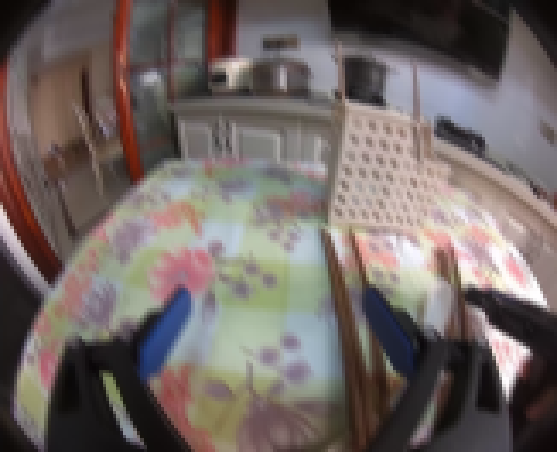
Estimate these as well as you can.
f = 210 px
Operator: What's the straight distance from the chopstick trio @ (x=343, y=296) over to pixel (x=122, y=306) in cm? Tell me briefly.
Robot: About 21.1 centimetres apart.
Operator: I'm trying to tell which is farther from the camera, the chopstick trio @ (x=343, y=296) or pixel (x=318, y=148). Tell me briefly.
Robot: pixel (x=318, y=148)
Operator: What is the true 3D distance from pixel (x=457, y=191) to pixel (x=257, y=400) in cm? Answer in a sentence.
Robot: My estimate is 60.2 centimetres.
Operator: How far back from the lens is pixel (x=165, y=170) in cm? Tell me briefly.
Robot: Roughly 39.2 centimetres from the viewpoint.
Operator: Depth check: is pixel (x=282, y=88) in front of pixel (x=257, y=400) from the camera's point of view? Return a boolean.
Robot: false
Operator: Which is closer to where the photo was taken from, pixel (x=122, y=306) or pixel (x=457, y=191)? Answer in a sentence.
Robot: That would be pixel (x=122, y=306).
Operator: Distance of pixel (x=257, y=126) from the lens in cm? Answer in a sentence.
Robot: It's about 78.3 centimetres away.
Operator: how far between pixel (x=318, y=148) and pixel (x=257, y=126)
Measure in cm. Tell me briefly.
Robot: Roughly 26.6 centimetres in a straight line.
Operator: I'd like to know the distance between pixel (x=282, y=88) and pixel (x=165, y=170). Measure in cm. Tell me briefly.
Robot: Best guess: 75.1 centimetres.
